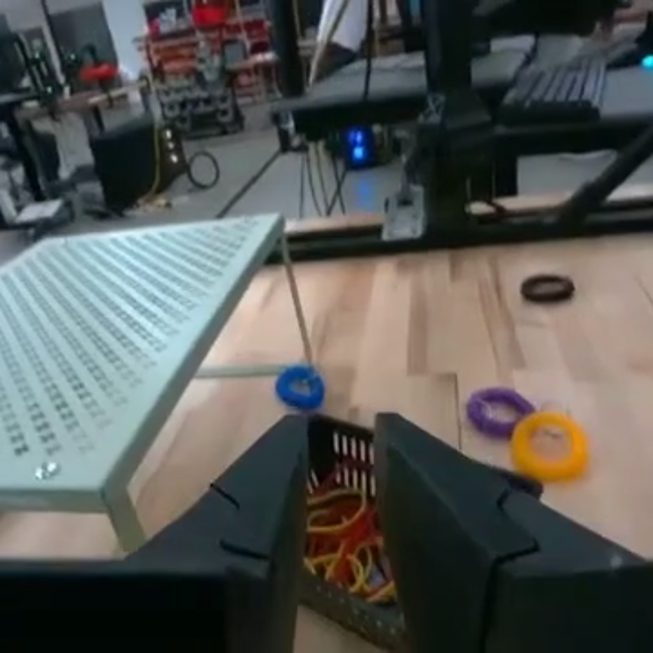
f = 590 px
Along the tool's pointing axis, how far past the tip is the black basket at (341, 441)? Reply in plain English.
24.6 centimeters along the approach axis.

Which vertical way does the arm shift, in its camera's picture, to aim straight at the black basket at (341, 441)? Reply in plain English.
It's down.

